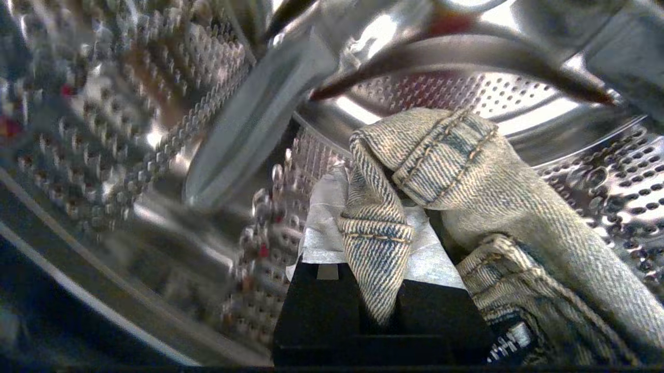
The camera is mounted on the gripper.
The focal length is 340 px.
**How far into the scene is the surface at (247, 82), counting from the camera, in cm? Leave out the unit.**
41

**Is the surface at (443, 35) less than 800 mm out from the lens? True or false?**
True

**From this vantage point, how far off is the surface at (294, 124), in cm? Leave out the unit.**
48

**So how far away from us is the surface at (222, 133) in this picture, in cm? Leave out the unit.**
36

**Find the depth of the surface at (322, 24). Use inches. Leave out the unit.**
20

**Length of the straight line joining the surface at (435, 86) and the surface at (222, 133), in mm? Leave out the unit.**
348

